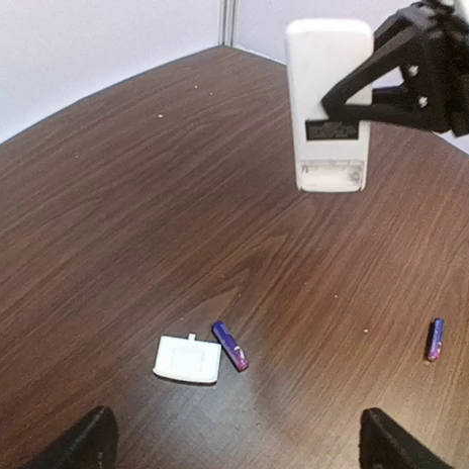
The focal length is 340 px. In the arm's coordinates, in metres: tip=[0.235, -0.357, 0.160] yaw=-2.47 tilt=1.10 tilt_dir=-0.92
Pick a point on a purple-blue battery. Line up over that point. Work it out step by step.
Purple-blue battery: pixel (438, 325)
Going straight down, the gripper lands at: (225, 461)
Gap right in the picture ≈ 0.197 m
Gap up in the picture ≈ 0.105 m
Picture right, in the arm's axes = (cos(yaw), sin(yaw)) = (cos(-2.47), sin(-2.47)) = (-0.783, -0.622)
Picture up, in the arm's axes = (-sin(yaw), cos(yaw)) = (0.622, -0.783)
Move = gap right × picture right + gap up × picture up = 0.197 × (-0.783, -0.622) + 0.105 × (0.622, -0.783) = (-0.089, -0.205) m
Target = tip + move = (0.235, -0.357) + (-0.089, -0.205) = (0.146, -0.562) m
Length of the move = √((-0.089)² + (-0.205)²) = 0.223 m
Lined up to begin with (within 0.02 m)? 0.223 ≥ 0.02, so no
